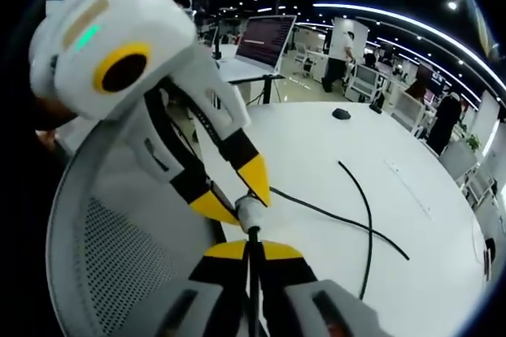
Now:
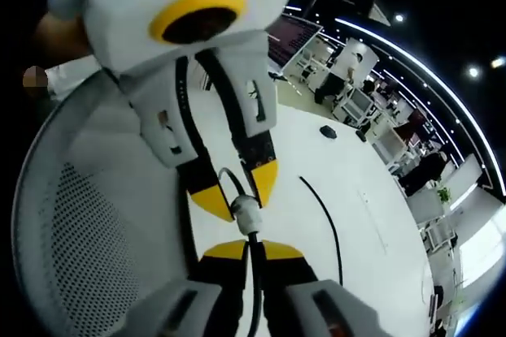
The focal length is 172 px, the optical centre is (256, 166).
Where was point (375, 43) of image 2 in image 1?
[358, 14]
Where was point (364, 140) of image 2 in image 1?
[379, 112]
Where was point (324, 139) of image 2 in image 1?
[339, 121]
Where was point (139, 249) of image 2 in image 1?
[177, 265]
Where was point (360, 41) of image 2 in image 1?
[344, 17]
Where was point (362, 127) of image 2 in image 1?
[377, 100]
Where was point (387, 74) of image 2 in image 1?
[382, 40]
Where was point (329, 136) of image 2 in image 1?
[343, 118]
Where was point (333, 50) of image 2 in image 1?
[325, 36]
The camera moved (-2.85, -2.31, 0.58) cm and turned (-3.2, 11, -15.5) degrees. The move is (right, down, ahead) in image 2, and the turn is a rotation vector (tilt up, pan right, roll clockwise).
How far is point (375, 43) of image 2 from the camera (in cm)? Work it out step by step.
Same point in image 1: (358, 14)
Lens distortion: too large to triangulate
Depth ≈ 310.6 cm
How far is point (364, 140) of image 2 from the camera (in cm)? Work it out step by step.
Same point in image 1: (379, 112)
Lens distortion: too large to triangulate
Depth ≈ 95.3 cm
